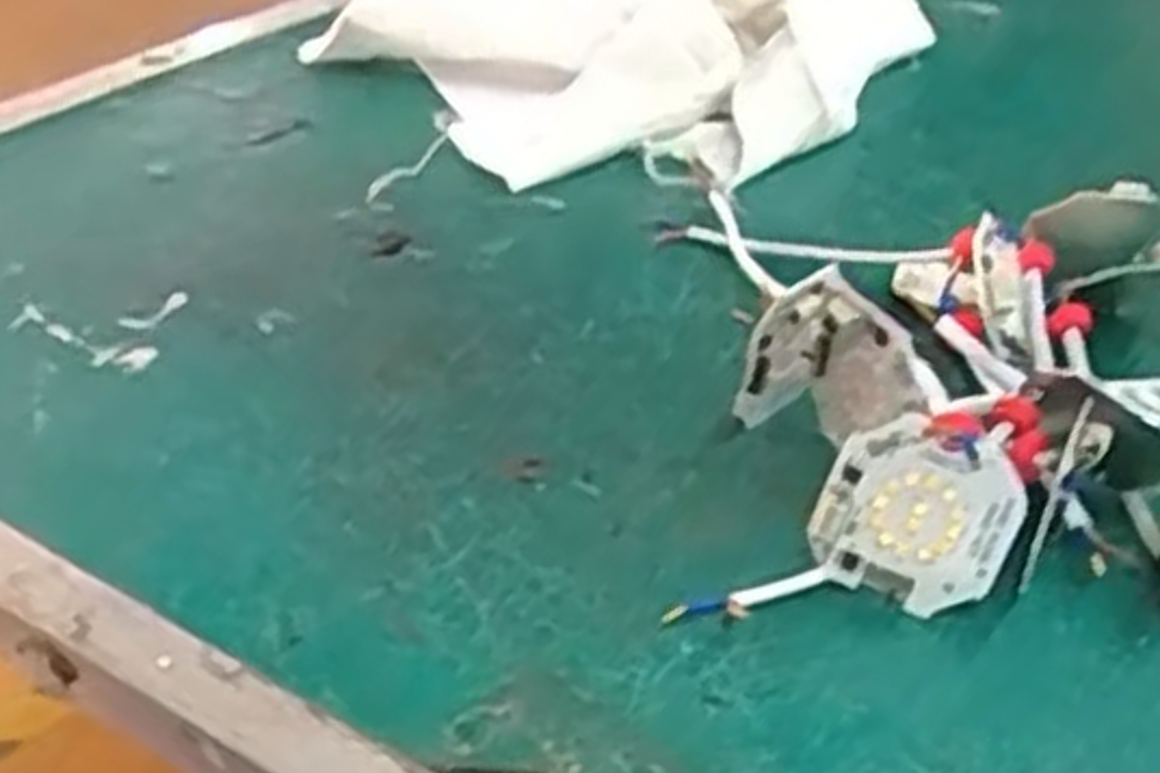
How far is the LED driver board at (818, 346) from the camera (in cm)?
43.9
